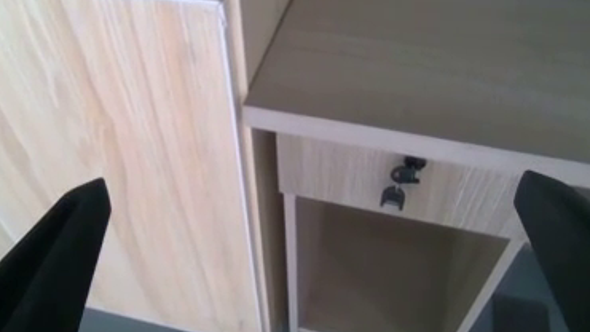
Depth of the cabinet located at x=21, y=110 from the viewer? approx. 0.605 metres
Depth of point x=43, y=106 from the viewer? approx. 0.590 metres
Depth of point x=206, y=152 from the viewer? approx. 0.585 metres
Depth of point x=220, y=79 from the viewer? approx. 0.502 metres
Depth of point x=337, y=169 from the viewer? approx. 0.571 metres
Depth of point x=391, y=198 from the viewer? approx. 0.555 metres
